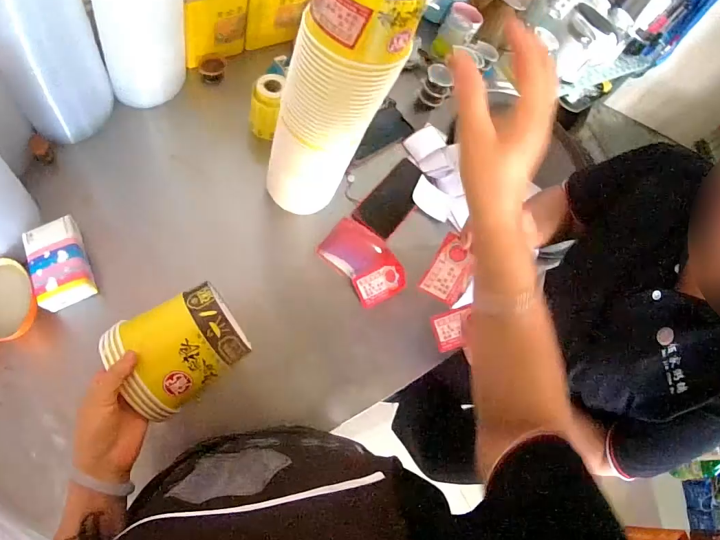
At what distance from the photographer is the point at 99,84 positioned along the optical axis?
1.853 feet

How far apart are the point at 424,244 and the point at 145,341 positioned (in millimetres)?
481

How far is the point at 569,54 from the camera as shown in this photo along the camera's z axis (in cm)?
90.7

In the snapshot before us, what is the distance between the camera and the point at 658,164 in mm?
496

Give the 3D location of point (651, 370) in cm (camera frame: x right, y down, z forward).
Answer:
(38.1, 13.5, 44.1)

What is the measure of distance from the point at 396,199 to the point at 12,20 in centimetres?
68.8

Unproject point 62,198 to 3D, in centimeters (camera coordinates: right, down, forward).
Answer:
(-60.5, -14.0, 70.1)

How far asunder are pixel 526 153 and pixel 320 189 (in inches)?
15.65

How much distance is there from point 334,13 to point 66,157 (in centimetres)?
65.2

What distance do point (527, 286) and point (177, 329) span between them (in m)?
0.312

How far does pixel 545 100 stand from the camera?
0.266 metres

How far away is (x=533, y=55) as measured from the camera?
252 mm

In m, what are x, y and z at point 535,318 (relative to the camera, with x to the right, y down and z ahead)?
(0.142, 0.041, 0.320)

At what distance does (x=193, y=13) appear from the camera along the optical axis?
1.882ft

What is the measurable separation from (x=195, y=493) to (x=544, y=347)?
0.302 m

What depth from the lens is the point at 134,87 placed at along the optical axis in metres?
0.616

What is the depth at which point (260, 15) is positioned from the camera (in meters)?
0.674

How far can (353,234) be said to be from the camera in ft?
2.288
